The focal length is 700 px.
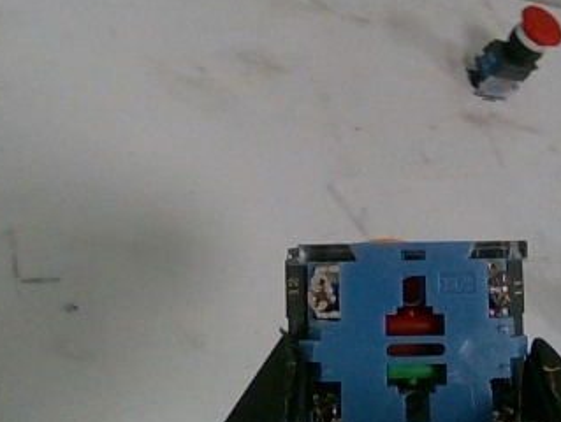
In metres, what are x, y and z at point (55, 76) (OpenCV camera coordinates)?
(-0.125, -0.075, 0.400)

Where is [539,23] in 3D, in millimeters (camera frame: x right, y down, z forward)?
(192, -139, 502)

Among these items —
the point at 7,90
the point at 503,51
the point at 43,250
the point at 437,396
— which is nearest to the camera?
the point at 437,396

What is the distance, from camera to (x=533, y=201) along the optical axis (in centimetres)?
51.3

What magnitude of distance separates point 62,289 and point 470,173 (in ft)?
0.97

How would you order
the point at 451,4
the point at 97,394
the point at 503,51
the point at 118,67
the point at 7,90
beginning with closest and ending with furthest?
the point at 97,394
the point at 7,90
the point at 118,67
the point at 503,51
the point at 451,4

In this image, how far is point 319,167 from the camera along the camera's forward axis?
0.45m

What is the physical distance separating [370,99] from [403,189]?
74 mm

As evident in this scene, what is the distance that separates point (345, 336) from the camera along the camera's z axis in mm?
94

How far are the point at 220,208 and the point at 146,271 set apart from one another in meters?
0.06

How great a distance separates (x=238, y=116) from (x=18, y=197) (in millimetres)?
142

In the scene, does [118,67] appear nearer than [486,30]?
Yes

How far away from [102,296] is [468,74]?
35.2 cm

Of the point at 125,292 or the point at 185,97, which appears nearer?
the point at 125,292

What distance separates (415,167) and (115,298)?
229 millimetres

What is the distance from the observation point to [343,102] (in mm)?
484

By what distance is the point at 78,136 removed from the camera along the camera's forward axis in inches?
15.24

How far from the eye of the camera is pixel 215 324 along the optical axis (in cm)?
36.4

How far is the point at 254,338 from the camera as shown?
36.9cm

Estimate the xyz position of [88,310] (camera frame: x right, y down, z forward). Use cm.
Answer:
(-9.0, 4.7, 34.2)

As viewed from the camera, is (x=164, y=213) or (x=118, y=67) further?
(x=118, y=67)

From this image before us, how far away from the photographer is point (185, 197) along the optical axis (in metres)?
0.40

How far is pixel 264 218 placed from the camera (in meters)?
0.41
